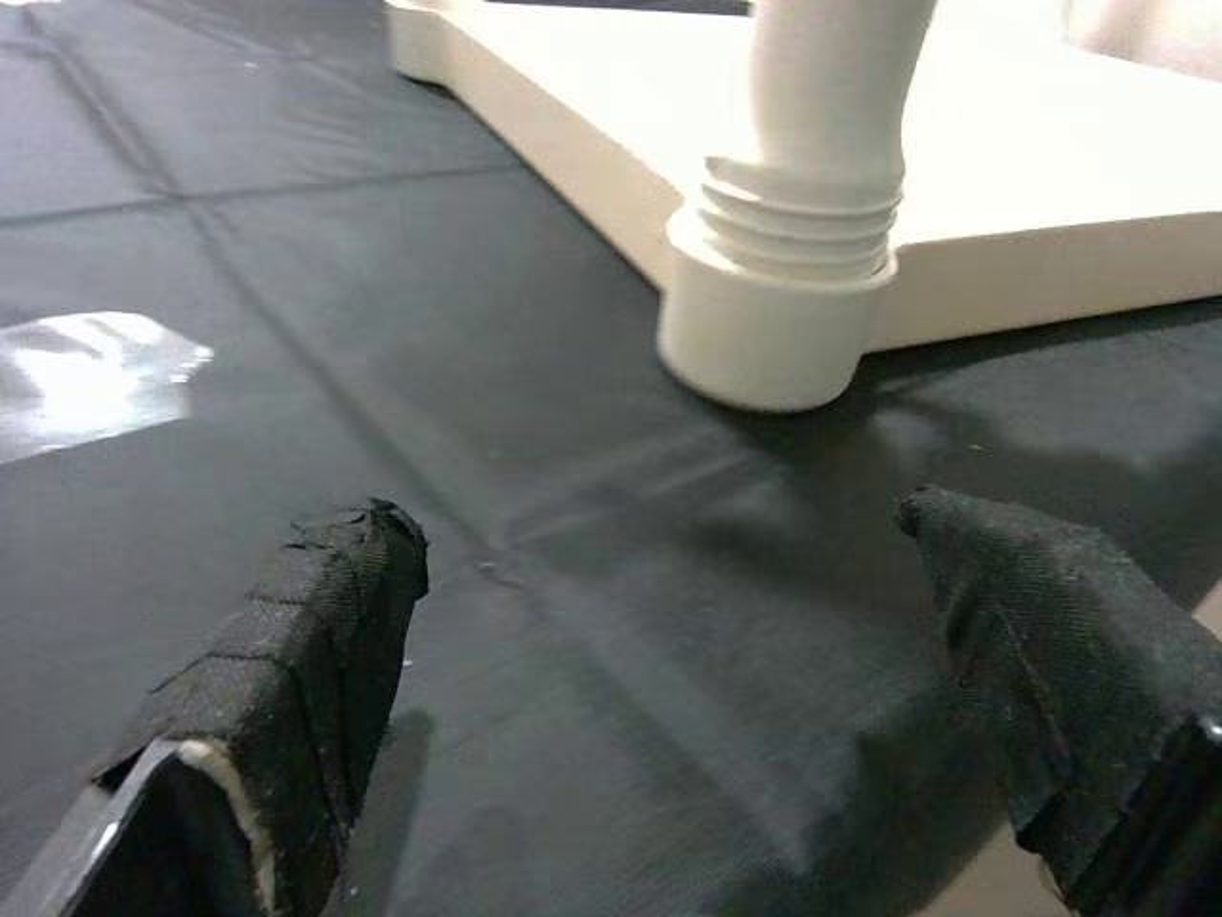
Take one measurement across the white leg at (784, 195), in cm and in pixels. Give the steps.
Real size ≈ 4.2 cm
Endpoints: (702, 183), (893, 211)
Apparent size = sqrt((893 - 702)^2 + (211 - 183)^2) = 193 px
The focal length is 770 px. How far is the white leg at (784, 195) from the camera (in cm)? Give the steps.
Depth = focal length * real size / apparent size = 770 * 4.2 / 193 = 16.8 cm
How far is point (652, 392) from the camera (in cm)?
19.2
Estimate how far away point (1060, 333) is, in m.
0.25
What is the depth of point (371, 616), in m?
0.08
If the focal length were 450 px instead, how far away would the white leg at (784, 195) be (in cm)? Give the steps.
Depth = focal length * real size / apparent size = 450 * 4.2 / 193 = 9.8 cm
